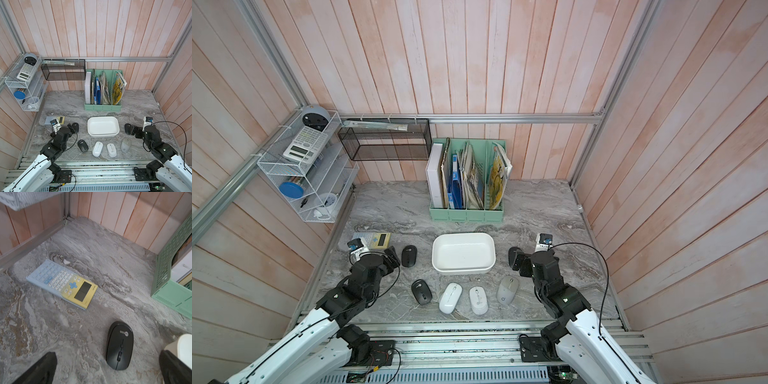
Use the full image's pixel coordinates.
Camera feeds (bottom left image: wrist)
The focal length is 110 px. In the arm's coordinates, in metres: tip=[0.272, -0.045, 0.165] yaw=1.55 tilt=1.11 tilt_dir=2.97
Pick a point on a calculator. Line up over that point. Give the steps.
Calculator: pixel (62, 283)
Spot straight below the gripper: (84, 367)
Gap right in the image ~ -0.078 m
Gap up in the image ~ 0.166 m
Image right, in the arm's axes = (cos(yaw), sin(yaw)) = (cos(1.55), sin(1.55)) = (0.021, 1.000)
Image up, in the arm's axes = (-sin(yaw), cos(yaw)) = (-1.000, 0.021)
Move = gap right * image right + gap up * image up = -0.078 * (0.021, 1.000) + 0.166 * (-1.000, 0.021) = (-0.168, -0.075) m
New position = tip + move = (0.272, -0.045) + (-0.168, -0.075) = (0.104, -0.120) m
Length of the move = sqrt((-0.168)**2 + (-0.075)**2) = 0.184 m
Lined up before the move (within 0.02 m)? 0.184 >= 0.02, so no
